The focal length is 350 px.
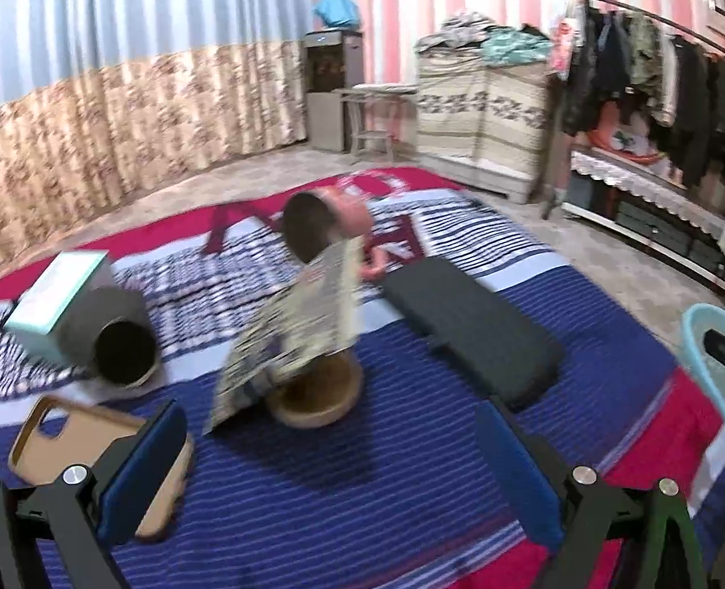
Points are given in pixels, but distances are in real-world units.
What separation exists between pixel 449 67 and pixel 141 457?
216.7 cm

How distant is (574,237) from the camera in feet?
5.240

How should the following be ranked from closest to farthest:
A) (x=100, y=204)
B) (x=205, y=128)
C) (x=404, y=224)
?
(x=404, y=224) → (x=100, y=204) → (x=205, y=128)

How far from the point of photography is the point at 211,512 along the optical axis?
152 millimetres

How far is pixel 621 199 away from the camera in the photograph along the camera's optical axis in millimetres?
1530

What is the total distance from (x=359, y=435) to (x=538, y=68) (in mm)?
1976

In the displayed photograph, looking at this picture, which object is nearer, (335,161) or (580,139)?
(580,139)

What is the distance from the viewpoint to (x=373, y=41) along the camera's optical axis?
89.53 inches

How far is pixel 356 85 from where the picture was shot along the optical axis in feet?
7.874

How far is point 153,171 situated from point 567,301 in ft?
8.182

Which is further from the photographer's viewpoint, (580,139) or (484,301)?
(580,139)

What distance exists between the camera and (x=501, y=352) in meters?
0.236

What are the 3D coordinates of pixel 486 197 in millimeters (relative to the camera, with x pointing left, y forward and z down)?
(-731, 1925, -561)

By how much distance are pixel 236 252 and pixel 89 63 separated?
7.106ft

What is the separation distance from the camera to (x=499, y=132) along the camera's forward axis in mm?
1730

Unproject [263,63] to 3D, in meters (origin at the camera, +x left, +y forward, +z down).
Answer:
(0.715, 2.228, -1.801)

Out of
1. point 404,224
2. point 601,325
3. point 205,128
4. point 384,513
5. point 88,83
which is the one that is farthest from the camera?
point 205,128

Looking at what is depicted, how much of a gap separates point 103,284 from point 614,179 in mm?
2146

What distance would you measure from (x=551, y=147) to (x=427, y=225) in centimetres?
195.2

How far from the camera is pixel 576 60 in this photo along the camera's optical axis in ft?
3.998

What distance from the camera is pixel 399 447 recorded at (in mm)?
193

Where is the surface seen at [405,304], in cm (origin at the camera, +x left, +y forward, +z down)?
(-3.4, 27.6, 0.7)

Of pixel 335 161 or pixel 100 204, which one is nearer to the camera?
pixel 100 204
